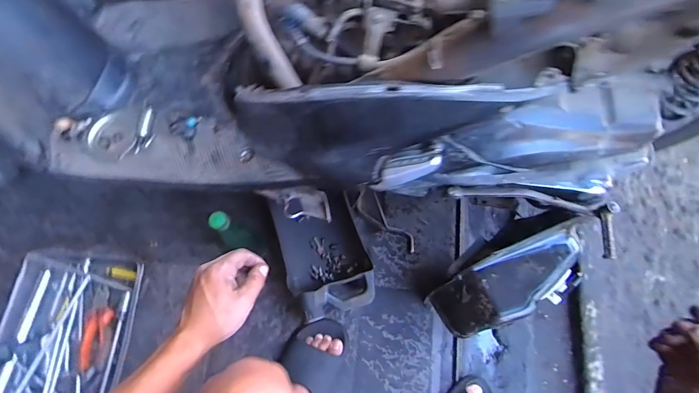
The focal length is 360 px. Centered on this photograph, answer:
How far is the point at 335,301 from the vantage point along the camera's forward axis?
0.704 m

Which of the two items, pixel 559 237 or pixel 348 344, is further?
pixel 348 344

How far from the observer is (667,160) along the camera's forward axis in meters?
0.930

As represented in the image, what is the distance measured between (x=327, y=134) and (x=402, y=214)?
0.448m

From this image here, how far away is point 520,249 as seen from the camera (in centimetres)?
59.6

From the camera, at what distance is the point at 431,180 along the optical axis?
1.665 ft

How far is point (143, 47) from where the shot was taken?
2.210 ft

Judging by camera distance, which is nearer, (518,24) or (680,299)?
(518,24)

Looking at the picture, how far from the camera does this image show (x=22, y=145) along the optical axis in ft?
1.752

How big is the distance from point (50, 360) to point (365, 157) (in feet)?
2.415

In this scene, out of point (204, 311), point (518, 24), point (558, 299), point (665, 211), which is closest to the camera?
point (518, 24)

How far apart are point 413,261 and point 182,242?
524mm

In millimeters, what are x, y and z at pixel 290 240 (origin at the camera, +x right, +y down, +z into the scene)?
(-132, 99, 804)

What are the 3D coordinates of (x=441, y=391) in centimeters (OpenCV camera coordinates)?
(18.8, 39.7, 72.8)

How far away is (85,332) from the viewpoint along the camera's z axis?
2.316 ft

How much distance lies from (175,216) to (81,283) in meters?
0.222

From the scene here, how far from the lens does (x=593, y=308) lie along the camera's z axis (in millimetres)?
815

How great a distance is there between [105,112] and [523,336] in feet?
3.110

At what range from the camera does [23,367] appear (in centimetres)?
67.9

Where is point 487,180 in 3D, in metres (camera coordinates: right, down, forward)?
(0.197, -0.022, 0.510)

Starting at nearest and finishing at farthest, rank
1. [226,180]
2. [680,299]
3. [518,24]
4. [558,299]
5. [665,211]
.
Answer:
[518,24], [226,180], [558,299], [680,299], [665,211]

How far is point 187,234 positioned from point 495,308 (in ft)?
2.140
